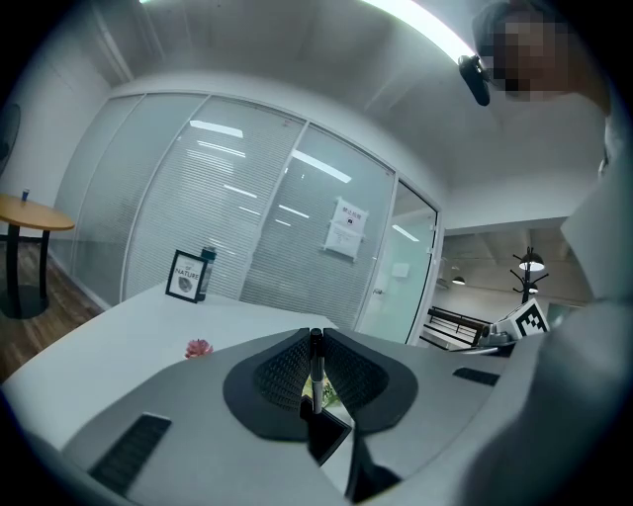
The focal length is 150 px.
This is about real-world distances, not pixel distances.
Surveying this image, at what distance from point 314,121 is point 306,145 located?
337mm

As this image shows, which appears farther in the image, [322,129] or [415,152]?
[415,152]

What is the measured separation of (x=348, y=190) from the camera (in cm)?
130.4

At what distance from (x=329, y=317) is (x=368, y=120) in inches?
90.24

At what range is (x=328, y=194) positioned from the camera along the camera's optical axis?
4.090 ft

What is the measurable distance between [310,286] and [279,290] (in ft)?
0.81

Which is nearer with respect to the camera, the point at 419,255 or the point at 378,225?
the point at 378,225

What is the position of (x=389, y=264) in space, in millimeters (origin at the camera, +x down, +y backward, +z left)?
(140, -1968, -1023)

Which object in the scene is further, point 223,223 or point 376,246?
point 376,246

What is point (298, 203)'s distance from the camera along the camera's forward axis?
1171mm

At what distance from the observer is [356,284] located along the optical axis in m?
1.32

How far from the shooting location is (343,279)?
1285mm

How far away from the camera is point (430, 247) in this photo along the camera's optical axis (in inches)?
67.14

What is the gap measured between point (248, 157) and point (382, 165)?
4.447 ft

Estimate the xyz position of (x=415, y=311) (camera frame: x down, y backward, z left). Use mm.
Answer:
(722, -1603, -1249)

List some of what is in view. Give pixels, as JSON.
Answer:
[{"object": "holder", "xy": [331, 435]}, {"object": "marker", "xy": [315, 369]}]

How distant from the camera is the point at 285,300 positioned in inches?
44.86

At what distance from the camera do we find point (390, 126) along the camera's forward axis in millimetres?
1494
